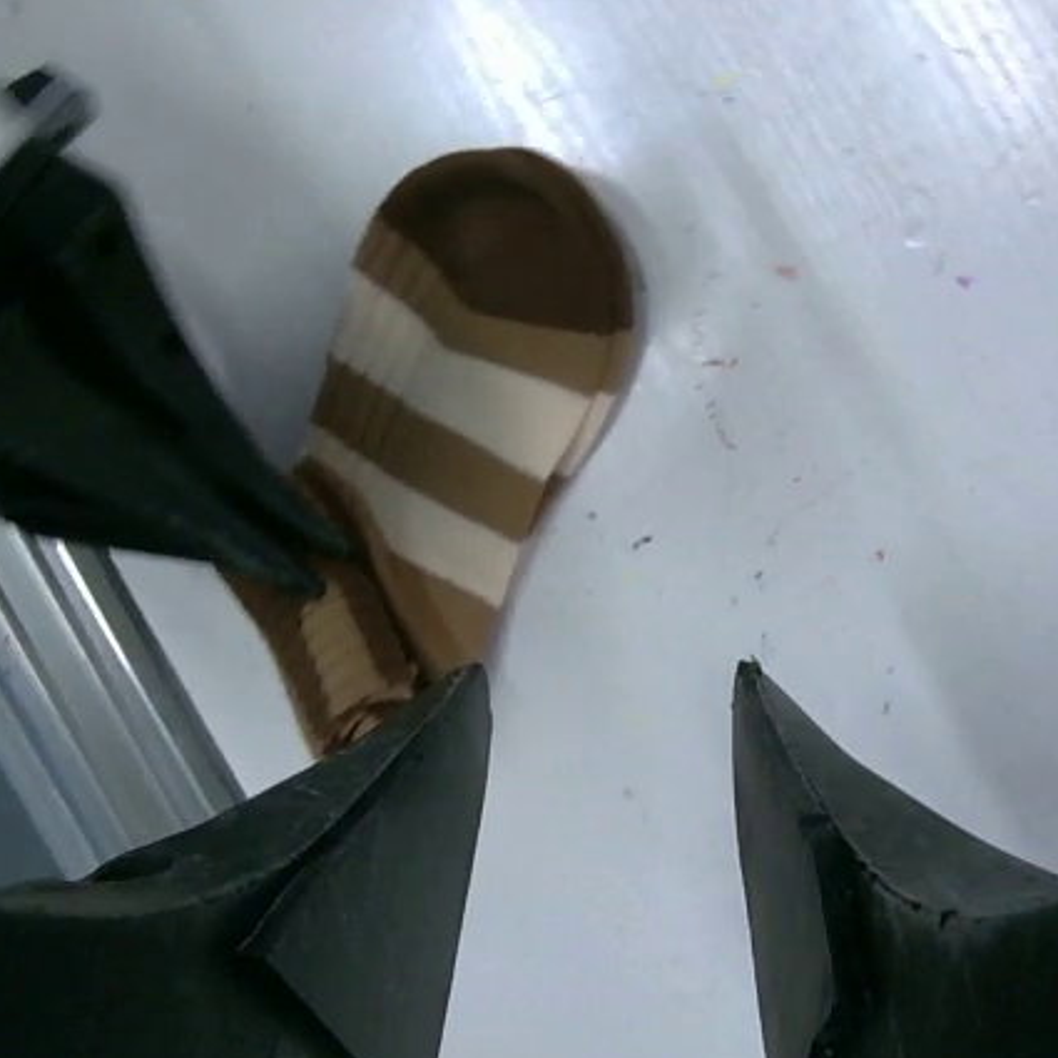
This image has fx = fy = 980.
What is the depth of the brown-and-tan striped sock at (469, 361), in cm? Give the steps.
Real span: about 16.4 cm
Edges: (300, 716), (562, 168)
Span in the image = sqrt((562 - 300)^2 + (716 - 168)^2) = 607 px
Distance = focal length * real span / span in the image = 980 * 16.4 / 607 = 26.5 cm
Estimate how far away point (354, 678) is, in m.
0.27
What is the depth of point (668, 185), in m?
0.24
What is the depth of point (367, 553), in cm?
28.3
